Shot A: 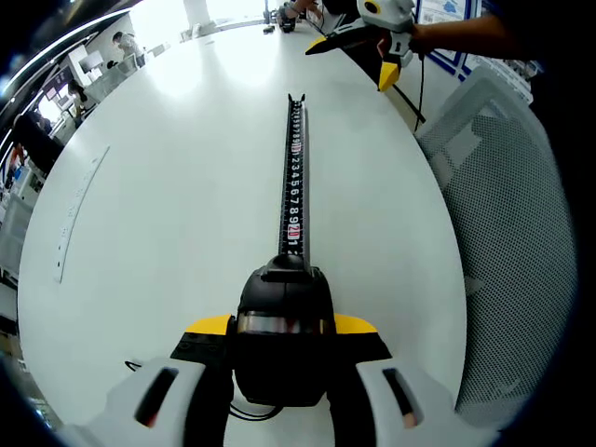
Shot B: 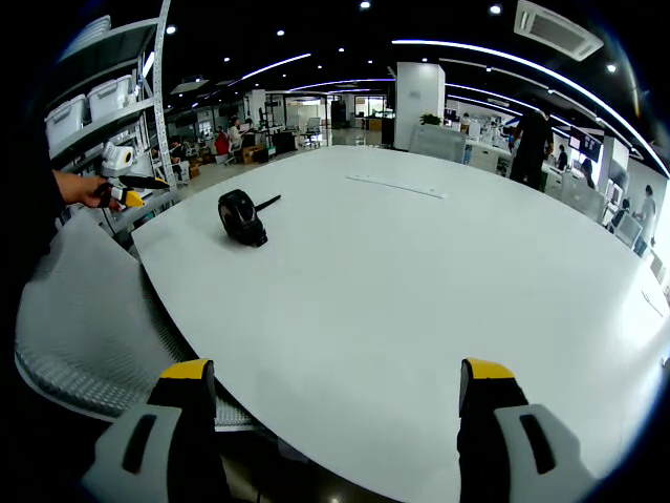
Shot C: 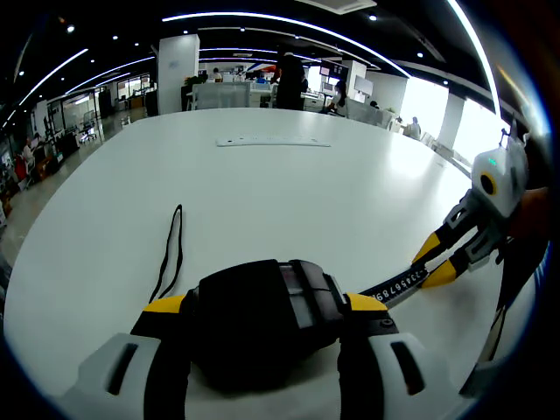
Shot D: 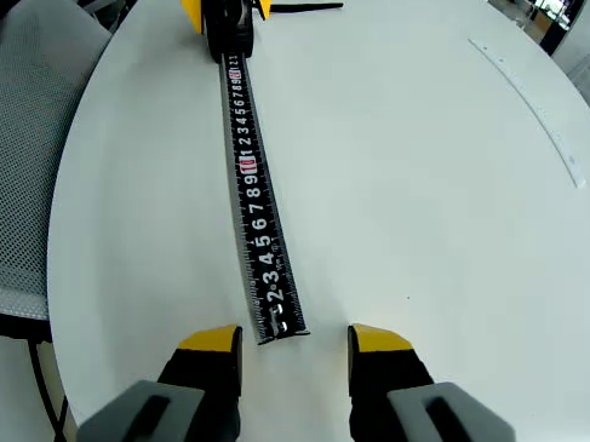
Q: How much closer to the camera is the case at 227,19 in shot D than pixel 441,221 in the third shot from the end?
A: 0.245 m
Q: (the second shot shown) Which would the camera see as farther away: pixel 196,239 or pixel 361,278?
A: pixel 196,239
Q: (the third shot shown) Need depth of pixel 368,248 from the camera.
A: 0.196 m
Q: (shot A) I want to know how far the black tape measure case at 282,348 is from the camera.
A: 0.064 m
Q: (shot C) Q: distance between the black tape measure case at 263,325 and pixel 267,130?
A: 0.530 m
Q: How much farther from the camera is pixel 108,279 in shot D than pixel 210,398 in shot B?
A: 0.057 m
